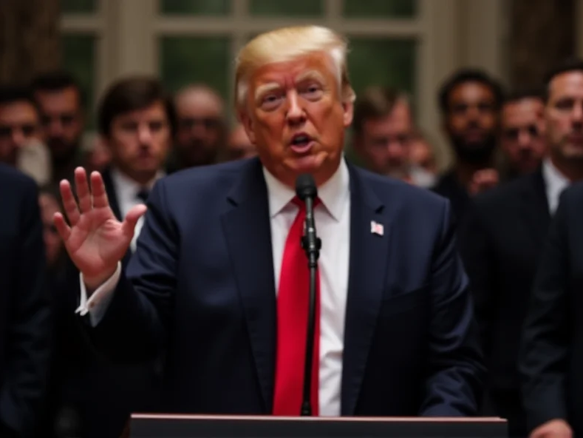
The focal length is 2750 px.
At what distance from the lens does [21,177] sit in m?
8.62

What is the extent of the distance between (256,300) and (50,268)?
3953 millimetres

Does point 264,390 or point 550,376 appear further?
point 550,376

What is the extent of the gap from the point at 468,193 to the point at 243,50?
4.29m

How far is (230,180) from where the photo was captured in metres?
7.10

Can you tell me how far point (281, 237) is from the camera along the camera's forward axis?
272 inches

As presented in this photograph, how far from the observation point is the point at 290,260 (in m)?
6.76

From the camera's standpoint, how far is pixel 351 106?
7.12m

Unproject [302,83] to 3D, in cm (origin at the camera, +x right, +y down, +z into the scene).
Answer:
(3, -33, 677)

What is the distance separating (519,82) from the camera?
613 inches

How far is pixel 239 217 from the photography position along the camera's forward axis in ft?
22.7

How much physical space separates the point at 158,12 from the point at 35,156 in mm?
5238

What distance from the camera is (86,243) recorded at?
599 cm

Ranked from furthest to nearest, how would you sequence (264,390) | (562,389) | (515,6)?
(515,6) → (562,389) → (264,390)

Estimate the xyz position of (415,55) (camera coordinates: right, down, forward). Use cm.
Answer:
(75, -99, 1668)

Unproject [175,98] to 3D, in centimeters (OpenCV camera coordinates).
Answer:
(-57, -60, 1354)

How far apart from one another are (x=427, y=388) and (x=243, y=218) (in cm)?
64

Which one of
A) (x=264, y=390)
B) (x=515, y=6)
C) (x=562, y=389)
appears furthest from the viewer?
(x=515, y=6)

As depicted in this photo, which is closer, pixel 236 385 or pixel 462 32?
pixel 236 385

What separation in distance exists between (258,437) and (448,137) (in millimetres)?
7562

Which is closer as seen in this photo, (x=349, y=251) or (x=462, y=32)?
(x=349, y=251)

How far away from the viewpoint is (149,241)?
22.6 ft

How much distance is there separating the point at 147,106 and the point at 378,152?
145 cm
